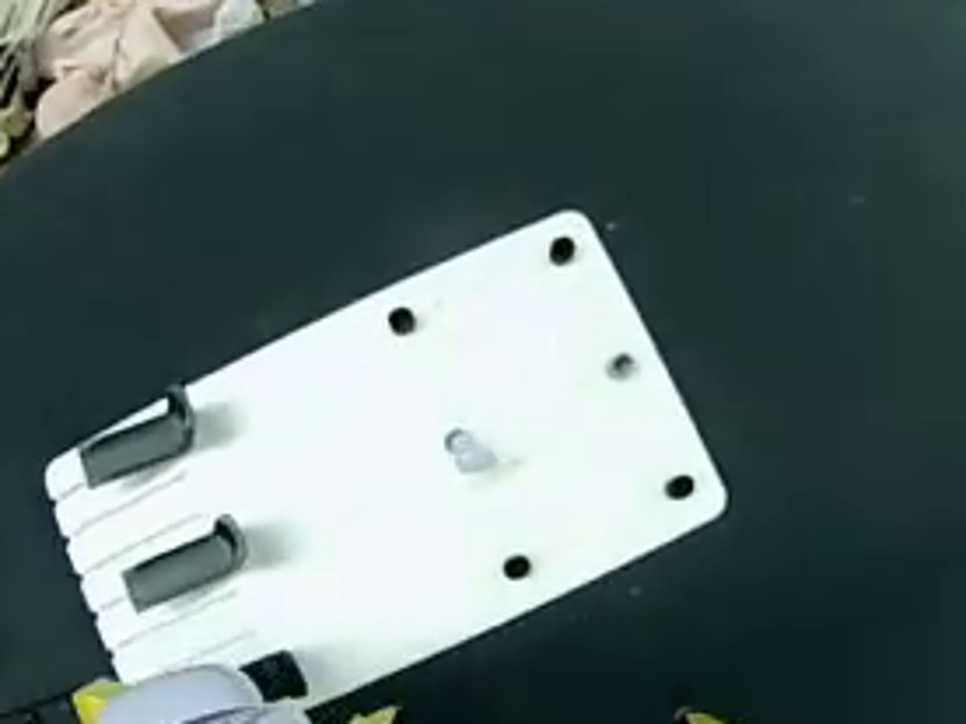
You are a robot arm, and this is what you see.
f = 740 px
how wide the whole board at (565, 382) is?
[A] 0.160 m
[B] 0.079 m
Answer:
A
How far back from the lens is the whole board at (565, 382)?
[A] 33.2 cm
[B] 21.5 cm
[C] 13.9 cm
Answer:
A
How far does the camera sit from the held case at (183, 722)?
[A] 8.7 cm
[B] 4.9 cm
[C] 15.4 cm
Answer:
C
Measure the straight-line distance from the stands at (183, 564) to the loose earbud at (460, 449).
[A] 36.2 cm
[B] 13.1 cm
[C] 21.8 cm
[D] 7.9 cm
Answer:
B
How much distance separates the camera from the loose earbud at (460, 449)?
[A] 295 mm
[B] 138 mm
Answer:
A
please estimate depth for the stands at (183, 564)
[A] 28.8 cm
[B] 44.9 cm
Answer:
A
